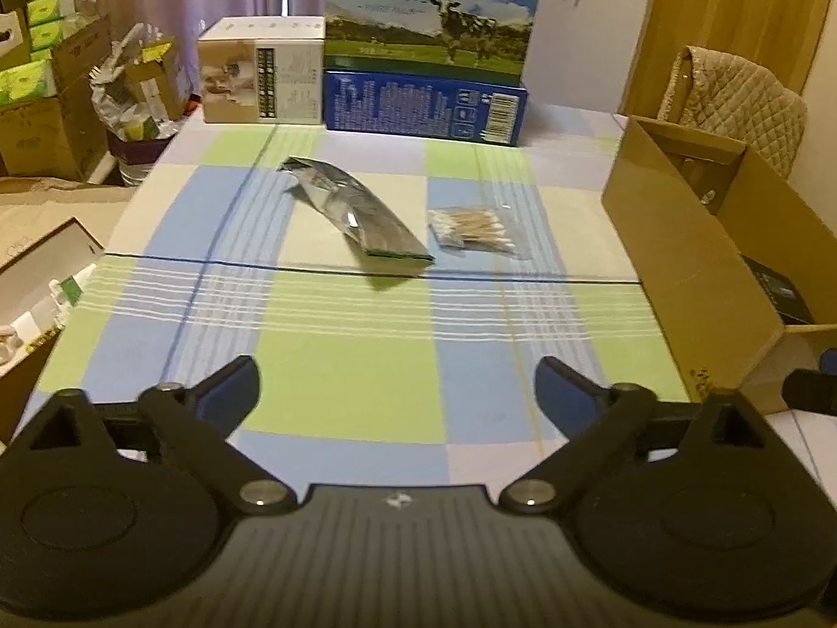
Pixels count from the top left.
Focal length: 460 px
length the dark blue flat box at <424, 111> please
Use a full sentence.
In the real world, the longest dimension of the dark blue flat box at <424, 111> is about 283 millimeters.
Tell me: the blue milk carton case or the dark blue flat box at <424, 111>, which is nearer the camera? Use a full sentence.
Of the blue milk carton case and the dark blue flat box at <424, 111>, the camera is closer to the blue milk carton case.
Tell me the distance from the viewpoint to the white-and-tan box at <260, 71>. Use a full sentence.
Seen from the camera, the white-and-tan box at <260, 71> lies at a depth of 576 millimeters.
